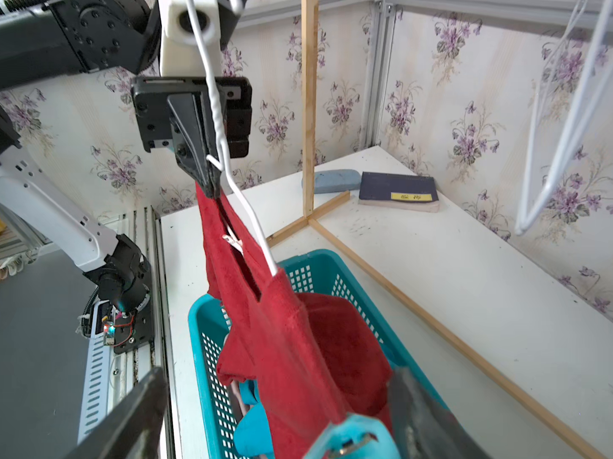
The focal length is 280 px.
1. Let me know the depth of the surface at <80, 17>. Give it in centimeters.
~22.4 centimetres
2. Is the surface at <583, 396> located more distant from the camera compared to the surface at <504, 13>?
no
3. Camera-to-surface at <80, 221> range? Give it in centimeters.
~40.3 centimetres
4. Of the surface at <462, 270> and the surface at <478, 191>, which has the smaller depth?
the surface at <462, 270>
